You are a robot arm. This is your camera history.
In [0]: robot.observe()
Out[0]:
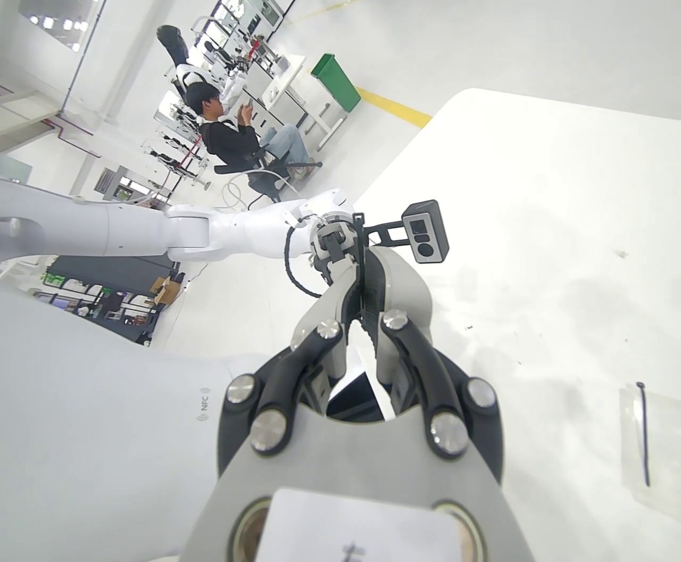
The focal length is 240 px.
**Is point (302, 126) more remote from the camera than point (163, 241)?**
Yes.

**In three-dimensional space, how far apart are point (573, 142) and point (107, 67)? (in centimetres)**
720 centimetres.

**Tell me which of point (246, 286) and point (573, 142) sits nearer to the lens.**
Point (573, 142).

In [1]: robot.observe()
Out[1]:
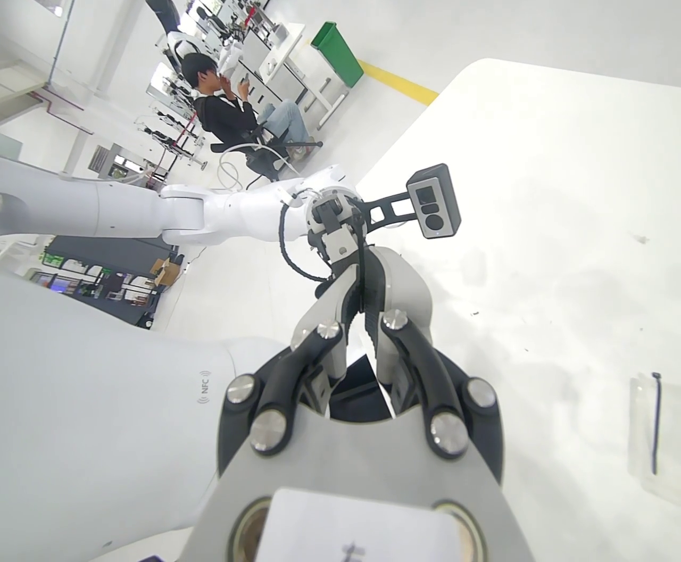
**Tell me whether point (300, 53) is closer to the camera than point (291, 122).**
No.

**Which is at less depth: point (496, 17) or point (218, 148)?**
Point (496, 17).

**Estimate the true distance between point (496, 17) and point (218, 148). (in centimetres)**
224 centimetres.

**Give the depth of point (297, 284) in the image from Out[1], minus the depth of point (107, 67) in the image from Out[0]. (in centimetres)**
-246 centimetres.

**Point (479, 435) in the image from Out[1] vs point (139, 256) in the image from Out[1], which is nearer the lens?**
Point (479, 435) in the image from Out[1].

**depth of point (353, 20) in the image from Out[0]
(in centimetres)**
344 centimetres.

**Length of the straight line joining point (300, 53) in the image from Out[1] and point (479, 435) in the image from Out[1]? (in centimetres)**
489 centimetres.

